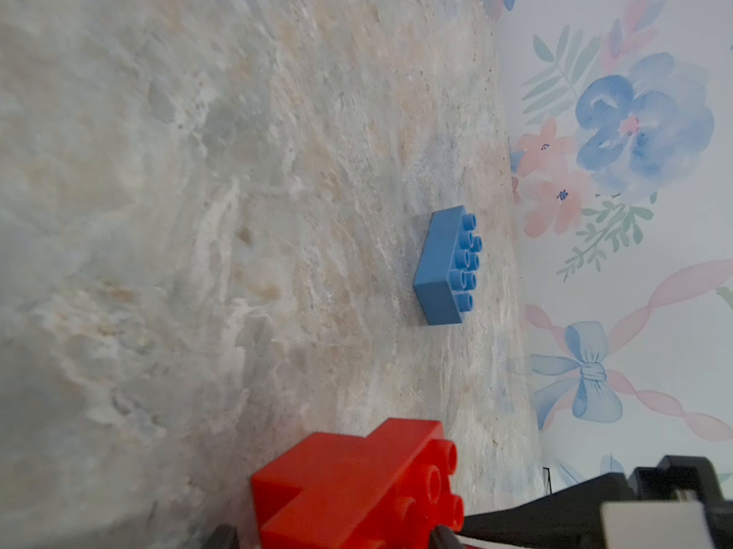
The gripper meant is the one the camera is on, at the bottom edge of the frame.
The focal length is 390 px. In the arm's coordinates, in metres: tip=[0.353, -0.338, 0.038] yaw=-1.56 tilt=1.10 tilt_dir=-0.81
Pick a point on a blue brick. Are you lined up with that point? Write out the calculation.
Blue brick: pixel (445, 282)
Spot straight below the gripper: (334, 539)
Error right in the picture ~ 0.111 m
Error up in the picture ~ 0.086 m
Picture right, in the arm's axes = (cos(yaw), sin(yaw)) = (cos(-1.56), sin(-1.56)) = (0.011, -1.000)
Picture up, in the arm's axes = (-sin(yaw), cos(yaw)) = (1.000, 0.011)
Move = error right * picture right + error up * picture up = 0.111 * (0.011, -1.000) + 0.086 * (1.000, 0.011) = (0.087, -0.110) m
New position = tip + move = (0.353, -0.338) + (0.087, -0.110) = (0.440, -0.448) m
Distance to move = sqrt(0.087**2 + (-0.110)**2) = 0.140 m
Lined up (within 0.02 m)? 0.140 >= 0.02, so no
